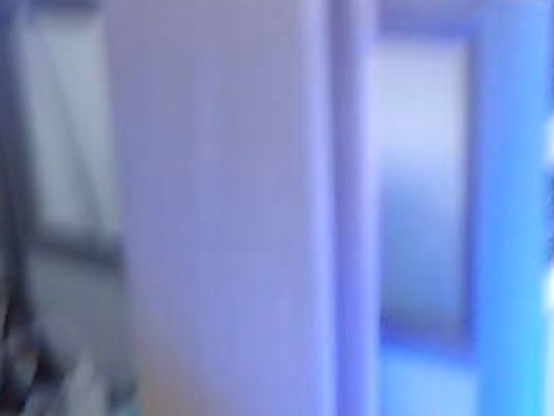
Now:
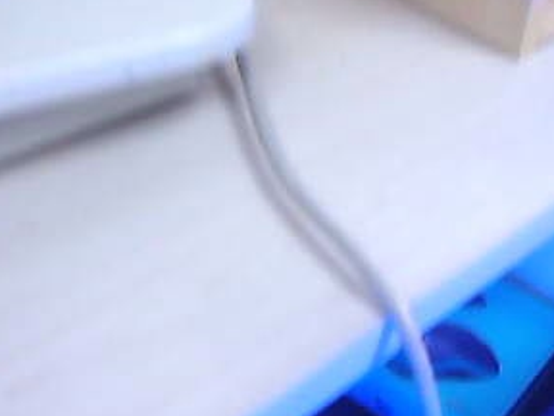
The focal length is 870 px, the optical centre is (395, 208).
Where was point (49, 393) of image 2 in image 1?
out of view
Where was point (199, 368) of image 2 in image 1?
out of view
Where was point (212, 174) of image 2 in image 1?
out of view
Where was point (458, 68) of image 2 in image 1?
out of view
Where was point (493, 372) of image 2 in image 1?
out of view
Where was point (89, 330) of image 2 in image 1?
out of view
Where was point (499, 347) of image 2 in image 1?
out of view
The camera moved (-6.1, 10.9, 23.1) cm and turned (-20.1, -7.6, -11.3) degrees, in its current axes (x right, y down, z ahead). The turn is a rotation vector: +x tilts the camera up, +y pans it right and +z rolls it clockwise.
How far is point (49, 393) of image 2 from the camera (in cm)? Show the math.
Same point in image 1: out of view, so can't triangulate
Depth ≈ 27.6 cm
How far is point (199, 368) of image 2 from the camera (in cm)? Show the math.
Same point in image 1: out of view, so can't triangulate
Depth ≈ 29.3 cm
